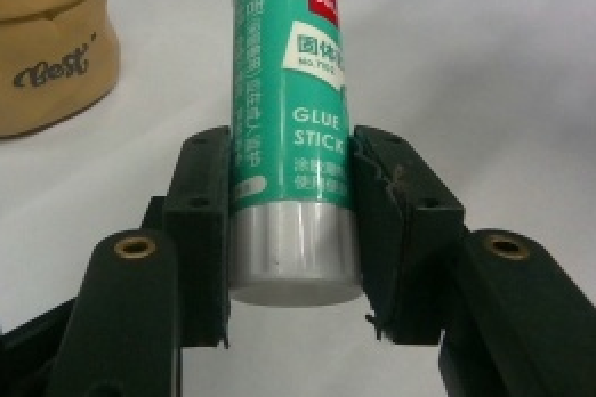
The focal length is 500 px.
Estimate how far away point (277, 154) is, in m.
0.08
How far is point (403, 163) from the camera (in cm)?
8.0
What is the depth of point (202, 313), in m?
0.07
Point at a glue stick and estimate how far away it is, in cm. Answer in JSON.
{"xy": [293, 217], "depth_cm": 7.6}
